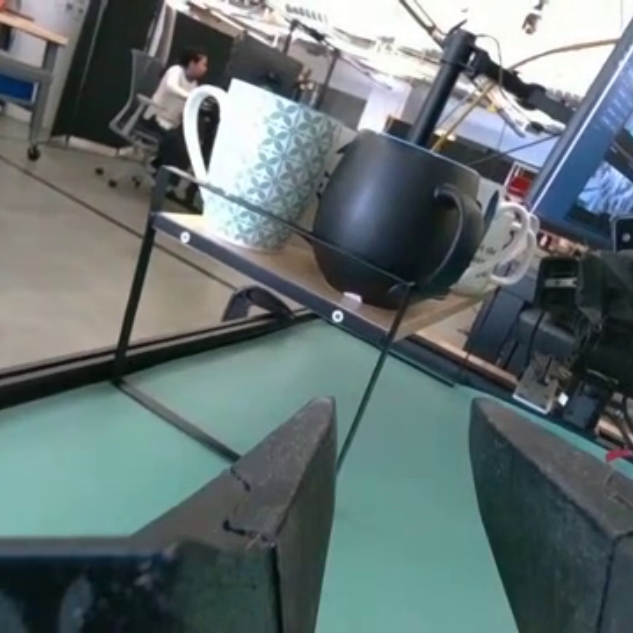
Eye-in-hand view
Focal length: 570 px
Input: I'm the arm. In my wrist camera, how far is the mug @ column 275, row 138 above or below where I'm pointing?
Output: Up: 4.2 cm
Input: What's the planar correction from the current tool axis to the handle @ column 447, row 192?
Output: Right: 4.6 cm / up: 1.1 cm
Input: In which direction and by how much should the end effector translate sideways to align with the mug @ column 275, row 138?
Output: Left: 6.3 cm
